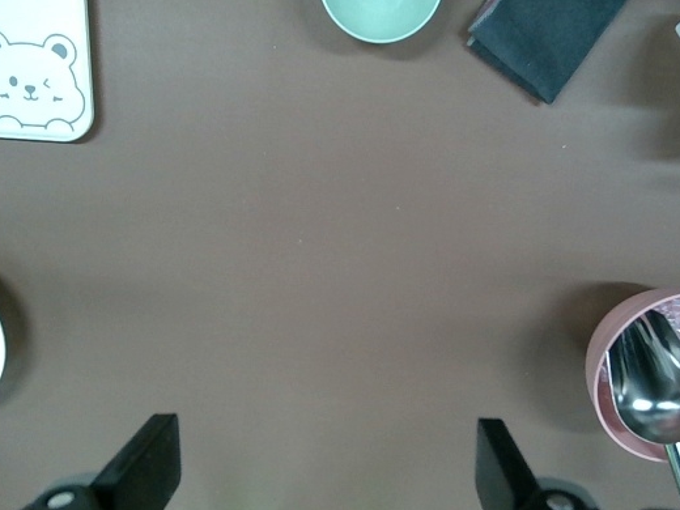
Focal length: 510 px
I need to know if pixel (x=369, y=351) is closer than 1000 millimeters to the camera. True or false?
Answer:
True
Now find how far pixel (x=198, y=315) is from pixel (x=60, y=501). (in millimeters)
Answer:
About 521 millimeters
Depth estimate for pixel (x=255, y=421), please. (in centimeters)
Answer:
About 64.9 centimeters
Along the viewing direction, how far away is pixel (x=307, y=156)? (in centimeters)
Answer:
About 56.2 centimeters
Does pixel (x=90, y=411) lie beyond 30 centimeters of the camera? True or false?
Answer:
True
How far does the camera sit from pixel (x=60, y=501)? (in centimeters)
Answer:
About 10.8 centimeters
